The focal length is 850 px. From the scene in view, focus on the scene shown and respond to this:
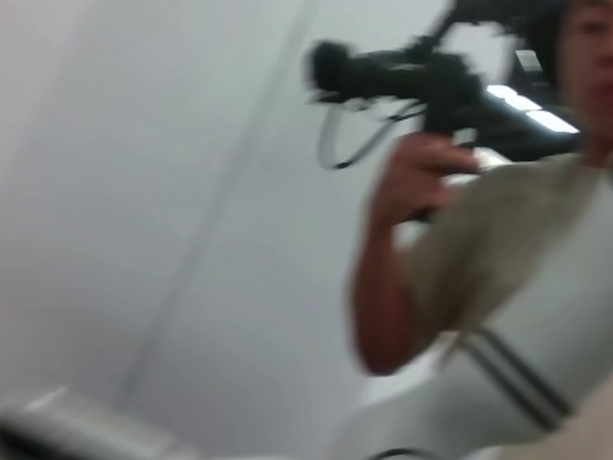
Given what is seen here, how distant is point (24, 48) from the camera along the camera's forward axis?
2.390 ft

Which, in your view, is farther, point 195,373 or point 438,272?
point 195,373

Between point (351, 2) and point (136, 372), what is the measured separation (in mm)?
679

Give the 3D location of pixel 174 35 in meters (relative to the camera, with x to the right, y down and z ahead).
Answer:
(-0.195, -0.289, 1.260)

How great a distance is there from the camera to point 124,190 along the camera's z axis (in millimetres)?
1234

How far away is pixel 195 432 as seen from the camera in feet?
4.209

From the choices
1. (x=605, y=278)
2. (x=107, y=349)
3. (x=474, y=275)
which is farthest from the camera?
(x=107, y=349)

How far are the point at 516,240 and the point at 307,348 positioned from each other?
22.17 inches

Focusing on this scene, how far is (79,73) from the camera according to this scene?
1.197 m

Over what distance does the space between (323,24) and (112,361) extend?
617 mm

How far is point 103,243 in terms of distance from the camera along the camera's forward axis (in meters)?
1.222

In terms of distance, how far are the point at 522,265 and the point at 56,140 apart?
67.2cm

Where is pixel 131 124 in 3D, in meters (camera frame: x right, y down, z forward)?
(-0.254, -0.154, 1.235)

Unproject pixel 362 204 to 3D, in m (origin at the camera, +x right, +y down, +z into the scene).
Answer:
(0.093, -0.043, 1.405)

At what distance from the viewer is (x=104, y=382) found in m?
1.223

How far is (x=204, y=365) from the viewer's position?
4.235ft

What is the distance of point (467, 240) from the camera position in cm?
91.0

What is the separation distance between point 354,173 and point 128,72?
1.311 ft

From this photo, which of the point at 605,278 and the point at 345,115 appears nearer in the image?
the point at 605,278

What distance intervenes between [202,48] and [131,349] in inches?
18.03

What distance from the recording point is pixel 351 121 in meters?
1.402

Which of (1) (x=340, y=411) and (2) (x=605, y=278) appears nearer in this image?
(2) (x=605, y=278)

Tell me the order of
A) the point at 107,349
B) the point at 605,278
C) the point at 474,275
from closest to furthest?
the point at 605,278 → the point at 474,275 → the point at 107,349
